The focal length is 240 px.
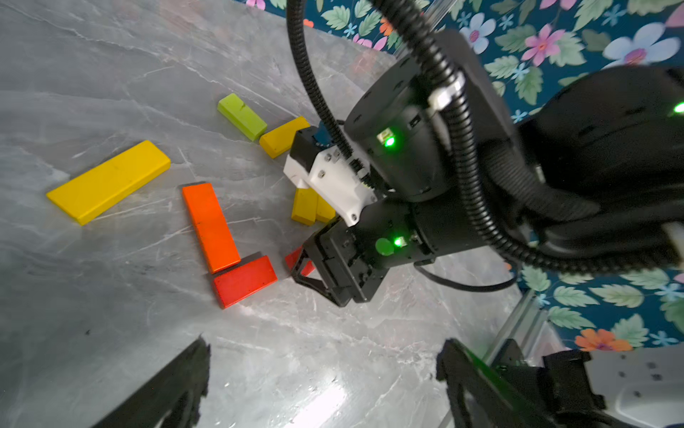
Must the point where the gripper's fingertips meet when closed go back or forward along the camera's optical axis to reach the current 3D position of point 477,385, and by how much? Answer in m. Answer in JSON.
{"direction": "back", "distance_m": 0.021}

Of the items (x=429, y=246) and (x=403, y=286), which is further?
(x=403, y=286)

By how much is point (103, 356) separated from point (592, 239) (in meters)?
0.306

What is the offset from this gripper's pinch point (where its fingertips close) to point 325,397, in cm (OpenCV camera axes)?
(-0.5, 13.2, 16.0)

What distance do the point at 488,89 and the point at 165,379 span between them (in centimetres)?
16.0

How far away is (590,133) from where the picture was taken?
0.102 metres

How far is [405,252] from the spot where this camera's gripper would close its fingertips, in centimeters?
9.8

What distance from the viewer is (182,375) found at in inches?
2.97

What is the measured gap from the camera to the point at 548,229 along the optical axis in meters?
0.104

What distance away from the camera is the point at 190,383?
7.9cm

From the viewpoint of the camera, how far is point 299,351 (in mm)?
259

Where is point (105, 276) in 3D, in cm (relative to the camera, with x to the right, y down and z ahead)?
(-19.0, 4.8, 20.1)

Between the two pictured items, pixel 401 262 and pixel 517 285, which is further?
pixel 517 285

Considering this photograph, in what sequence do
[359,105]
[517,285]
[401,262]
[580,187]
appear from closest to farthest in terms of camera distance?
[580,187] < [359,105] < [401,262] < [517,285]

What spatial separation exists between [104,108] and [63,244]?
0.458ft

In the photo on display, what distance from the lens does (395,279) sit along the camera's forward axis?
37.7 cm

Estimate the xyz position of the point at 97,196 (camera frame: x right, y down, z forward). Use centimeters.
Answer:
(-20.3, -1.6, 20.8)

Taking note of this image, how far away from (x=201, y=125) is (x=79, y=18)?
166mm

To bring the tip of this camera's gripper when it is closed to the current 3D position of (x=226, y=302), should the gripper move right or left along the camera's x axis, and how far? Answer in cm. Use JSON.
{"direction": "left", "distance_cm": 9.9}

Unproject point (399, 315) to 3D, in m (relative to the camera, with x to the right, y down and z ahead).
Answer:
(0.103, 0.139, 0.354)

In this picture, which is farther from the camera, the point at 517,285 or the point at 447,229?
the point at 517,285

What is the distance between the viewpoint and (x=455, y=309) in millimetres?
427

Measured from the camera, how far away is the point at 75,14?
0.272 meters

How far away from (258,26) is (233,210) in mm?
355

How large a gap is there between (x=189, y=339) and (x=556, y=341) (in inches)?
31.48

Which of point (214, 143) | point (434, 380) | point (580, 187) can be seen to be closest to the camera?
point (580, 187)

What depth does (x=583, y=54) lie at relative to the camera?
0.484 m
